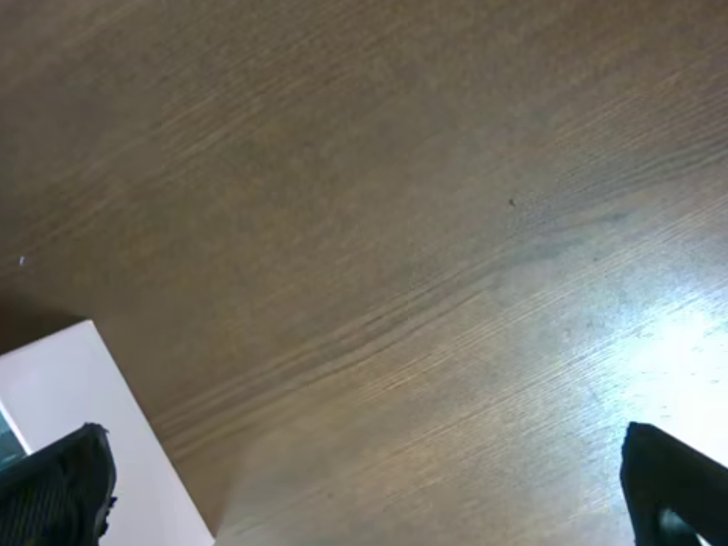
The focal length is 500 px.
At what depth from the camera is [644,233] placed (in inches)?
13.11

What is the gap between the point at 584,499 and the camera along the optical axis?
0.36 m

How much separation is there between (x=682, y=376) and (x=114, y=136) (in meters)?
0.42

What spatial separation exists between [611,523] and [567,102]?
0.30m

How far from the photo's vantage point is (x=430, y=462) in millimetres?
353

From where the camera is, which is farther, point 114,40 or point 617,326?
point 617,326

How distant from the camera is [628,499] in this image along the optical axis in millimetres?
94

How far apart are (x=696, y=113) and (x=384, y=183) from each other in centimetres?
20.6

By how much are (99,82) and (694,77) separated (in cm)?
38.3

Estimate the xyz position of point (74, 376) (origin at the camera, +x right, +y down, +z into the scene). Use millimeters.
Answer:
(-175, 62, 296)

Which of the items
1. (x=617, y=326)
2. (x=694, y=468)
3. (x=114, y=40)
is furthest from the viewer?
(x=617, y=326)

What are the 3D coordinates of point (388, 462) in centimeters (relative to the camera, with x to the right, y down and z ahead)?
(1.7, 13.4, 35.3)

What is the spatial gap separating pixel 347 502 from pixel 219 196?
9.16 inches

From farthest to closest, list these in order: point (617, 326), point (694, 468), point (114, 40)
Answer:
point (617, 326) > point (114, 40) > point (694, 468)

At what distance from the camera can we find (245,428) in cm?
34.9

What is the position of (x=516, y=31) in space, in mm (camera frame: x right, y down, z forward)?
(96, -153, 316)

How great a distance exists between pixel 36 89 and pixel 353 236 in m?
0.23

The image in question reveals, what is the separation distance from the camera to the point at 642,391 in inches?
13.68

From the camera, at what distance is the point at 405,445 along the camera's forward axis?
0.35 m

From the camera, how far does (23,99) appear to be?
0.32 m

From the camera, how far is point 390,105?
1.053 ft

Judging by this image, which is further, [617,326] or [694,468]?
[617,326]

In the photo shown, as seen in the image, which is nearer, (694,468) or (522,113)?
(694,468)
